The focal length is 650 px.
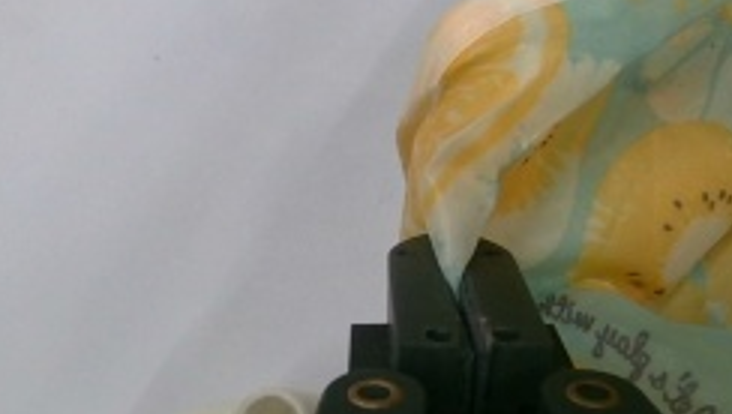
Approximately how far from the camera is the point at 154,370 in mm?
190

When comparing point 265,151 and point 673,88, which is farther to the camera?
point 265,151

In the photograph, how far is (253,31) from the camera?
214mm

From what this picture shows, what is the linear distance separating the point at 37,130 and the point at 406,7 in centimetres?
13.4

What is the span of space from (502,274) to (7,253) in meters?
0.19

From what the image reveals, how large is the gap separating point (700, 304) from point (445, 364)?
0.218ft

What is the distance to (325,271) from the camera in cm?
18.4

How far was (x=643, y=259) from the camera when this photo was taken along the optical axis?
11.0cm

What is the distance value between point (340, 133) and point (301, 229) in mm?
31

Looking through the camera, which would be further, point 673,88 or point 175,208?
point 175,208

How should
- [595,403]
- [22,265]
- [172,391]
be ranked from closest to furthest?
[595,403] → [172,391] → [22,265]

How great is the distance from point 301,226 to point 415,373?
0.380 feet

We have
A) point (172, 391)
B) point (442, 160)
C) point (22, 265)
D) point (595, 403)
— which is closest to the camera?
point (595, 403)

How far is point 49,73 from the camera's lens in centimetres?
23.4

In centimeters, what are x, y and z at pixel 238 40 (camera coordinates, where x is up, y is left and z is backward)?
(5.4, 4.1, -21.5)

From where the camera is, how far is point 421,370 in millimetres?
78

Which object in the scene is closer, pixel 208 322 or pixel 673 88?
pixel 673 88

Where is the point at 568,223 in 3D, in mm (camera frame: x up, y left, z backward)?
(-3, -35, -110)

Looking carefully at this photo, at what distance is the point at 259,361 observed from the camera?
0.18 m

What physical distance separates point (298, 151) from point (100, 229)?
70 millimetres

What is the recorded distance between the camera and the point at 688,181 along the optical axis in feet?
0.36

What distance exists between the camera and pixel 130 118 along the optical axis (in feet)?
0.72

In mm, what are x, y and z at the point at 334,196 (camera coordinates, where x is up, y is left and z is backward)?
(3, 9, -190)
